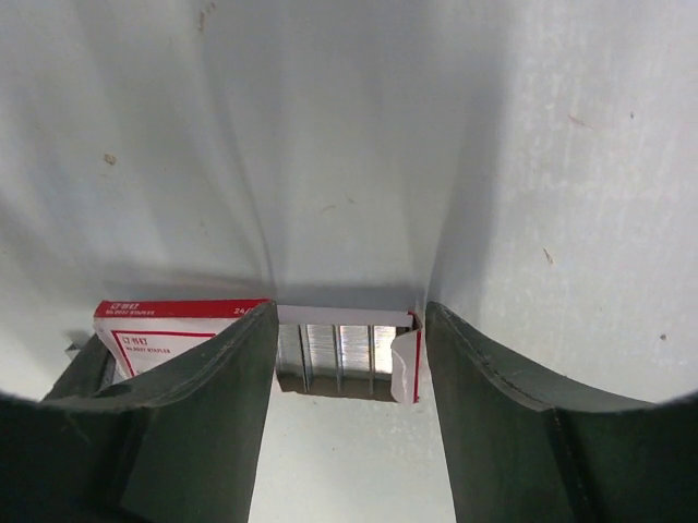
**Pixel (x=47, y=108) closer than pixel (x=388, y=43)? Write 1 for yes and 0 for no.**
0

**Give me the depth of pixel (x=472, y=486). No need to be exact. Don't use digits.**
Nine centimetres

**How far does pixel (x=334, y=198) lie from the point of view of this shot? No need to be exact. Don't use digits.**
Thirteen centimetres

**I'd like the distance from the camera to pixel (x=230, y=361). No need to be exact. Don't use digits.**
Nine centimetres

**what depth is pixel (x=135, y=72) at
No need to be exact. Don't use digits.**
Twelve centimetres

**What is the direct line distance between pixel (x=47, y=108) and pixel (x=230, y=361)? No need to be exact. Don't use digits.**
Ten centimetres

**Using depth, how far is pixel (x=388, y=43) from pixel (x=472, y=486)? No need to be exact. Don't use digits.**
Ten centimetres

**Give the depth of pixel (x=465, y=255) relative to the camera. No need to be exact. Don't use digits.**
Thirteen centimetres

